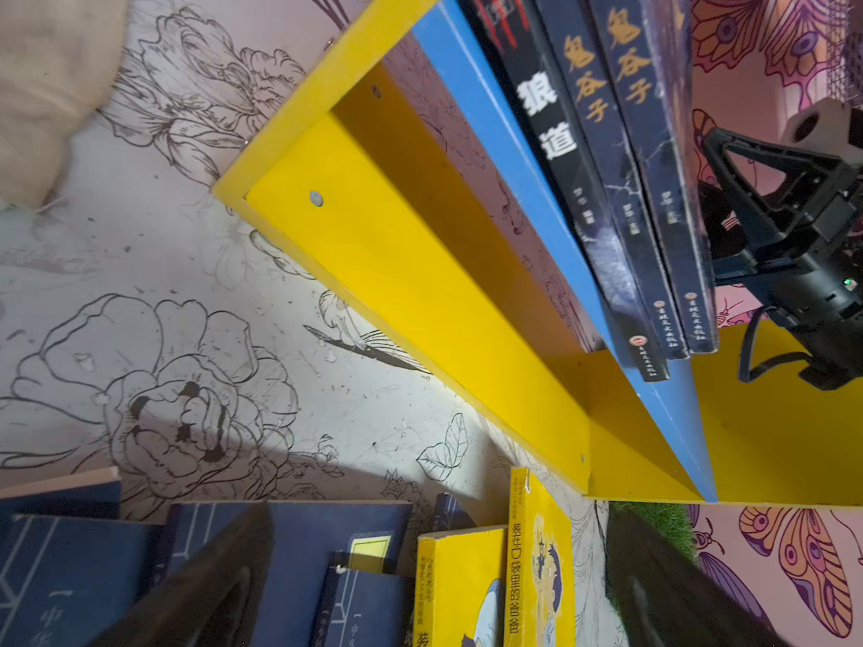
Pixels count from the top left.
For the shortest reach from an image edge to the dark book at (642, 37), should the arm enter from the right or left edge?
Right
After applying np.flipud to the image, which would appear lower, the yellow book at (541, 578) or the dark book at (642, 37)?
The dark book
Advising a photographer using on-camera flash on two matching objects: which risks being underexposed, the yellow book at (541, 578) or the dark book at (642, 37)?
The yellow book
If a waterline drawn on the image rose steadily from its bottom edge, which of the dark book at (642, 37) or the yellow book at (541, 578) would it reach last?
The dark book
